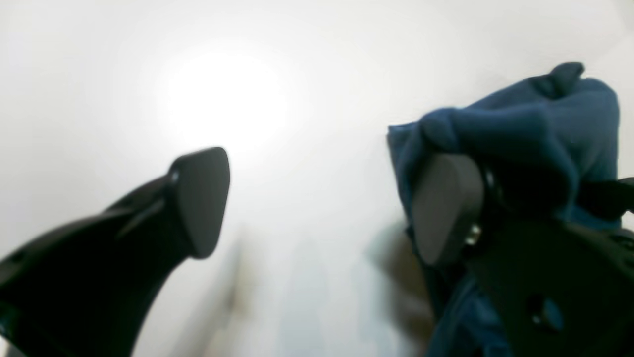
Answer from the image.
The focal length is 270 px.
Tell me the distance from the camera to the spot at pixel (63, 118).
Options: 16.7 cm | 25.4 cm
16.7 cm
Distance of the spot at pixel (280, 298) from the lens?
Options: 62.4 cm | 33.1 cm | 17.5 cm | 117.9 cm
17.5 cm
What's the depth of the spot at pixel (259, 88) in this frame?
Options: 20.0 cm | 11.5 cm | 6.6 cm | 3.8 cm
20.0 cm
